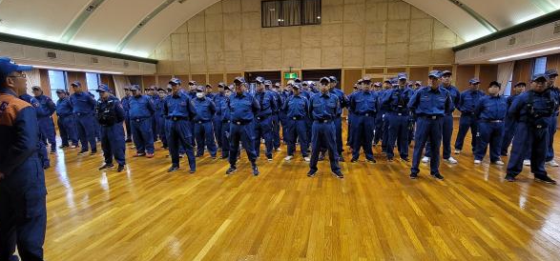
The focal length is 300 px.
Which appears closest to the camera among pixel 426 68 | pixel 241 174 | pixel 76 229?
pixel 76 229

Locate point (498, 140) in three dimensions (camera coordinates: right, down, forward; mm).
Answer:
(4514, 219, 6345)

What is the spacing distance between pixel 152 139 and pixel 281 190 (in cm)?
425

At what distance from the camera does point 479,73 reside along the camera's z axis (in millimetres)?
14757

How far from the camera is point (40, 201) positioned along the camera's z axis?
220 centimetres

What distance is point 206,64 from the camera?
16.9 metres

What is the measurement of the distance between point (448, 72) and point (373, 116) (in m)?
1.56

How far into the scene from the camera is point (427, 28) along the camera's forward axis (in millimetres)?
15017

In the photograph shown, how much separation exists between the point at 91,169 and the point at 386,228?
5918 millimetres

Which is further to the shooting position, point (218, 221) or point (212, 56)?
point (212, 56)

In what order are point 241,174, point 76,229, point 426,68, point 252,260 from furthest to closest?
point 426,68 > point 241,174 > point 76,229 > point 252,260

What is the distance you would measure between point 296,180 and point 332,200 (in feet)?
3.69

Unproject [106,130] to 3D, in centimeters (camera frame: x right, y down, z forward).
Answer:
(-348, 2, 589)

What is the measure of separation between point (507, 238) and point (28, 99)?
7069 millimetres

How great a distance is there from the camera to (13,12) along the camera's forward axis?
9.36 metres

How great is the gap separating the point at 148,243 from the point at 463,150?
25.8 feet

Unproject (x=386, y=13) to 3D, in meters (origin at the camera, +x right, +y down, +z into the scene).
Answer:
(5.26, -5.76, 15.26)

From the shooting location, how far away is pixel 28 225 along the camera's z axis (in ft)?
7.06

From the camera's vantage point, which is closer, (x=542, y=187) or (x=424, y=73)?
(x=542, y=187)

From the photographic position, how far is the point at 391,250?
8.92 feet

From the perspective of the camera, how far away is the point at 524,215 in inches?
140

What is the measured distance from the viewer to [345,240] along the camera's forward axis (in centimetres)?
292

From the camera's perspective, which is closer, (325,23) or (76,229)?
(76,229)
